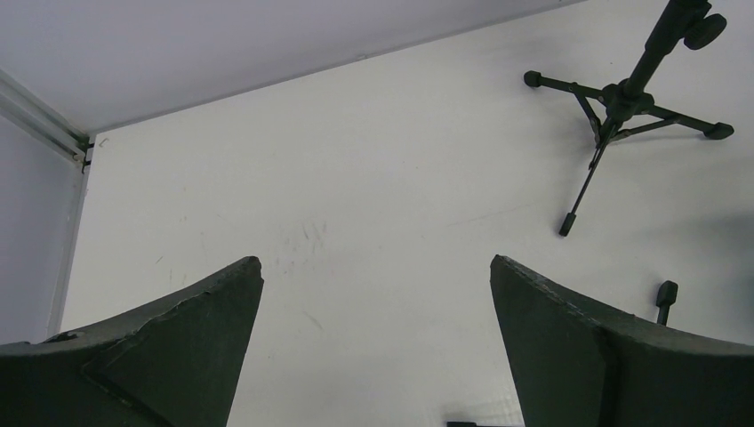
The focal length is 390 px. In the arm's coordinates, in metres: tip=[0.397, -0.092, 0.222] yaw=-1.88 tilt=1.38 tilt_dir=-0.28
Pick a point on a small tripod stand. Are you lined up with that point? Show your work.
Small tripod stand: pixel (684, 24)
Spot straight below the gripper: (414, 352)
Offset right in the picture ≈ 0.190 m
Offset up in the picture ≈ 0.170 m
Picture right, in the arm's axes = (cos(yaw), sin(yaw)) = (cos(-1.88), sin(-1.88)) = (-0.304, -0.953)
Picture up, in the arm's axes = (-sin(yaw), cos(yaw)) = (0.953, -0.304)
Move = offset right · picture right + offset up · picture up = 0.190 · (-0.304, -0.953) + 0.170 · (0.953, -0.304) = (0.104, -0.233) m
New position = tip + move = (0.397, -0.092) + (0.104, -0.233) = (0.501, -0.325) m
Distance to move = √(0.104² + (-0.233)²) = 0.255 m
Lined up (within 0.02 m)? 0.255 ≥ 0.02, so no
